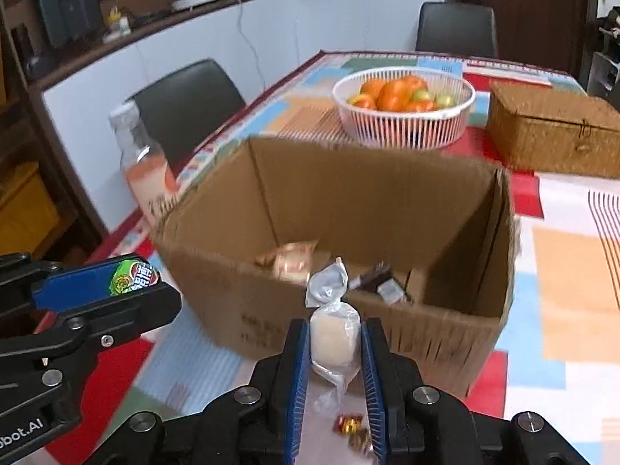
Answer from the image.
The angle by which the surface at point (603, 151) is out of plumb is 3 degrees.
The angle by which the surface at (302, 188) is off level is 90 degrees.
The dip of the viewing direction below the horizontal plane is 42 degrees.
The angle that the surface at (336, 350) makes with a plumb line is 42 degrees.
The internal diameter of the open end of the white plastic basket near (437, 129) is 26 cm.
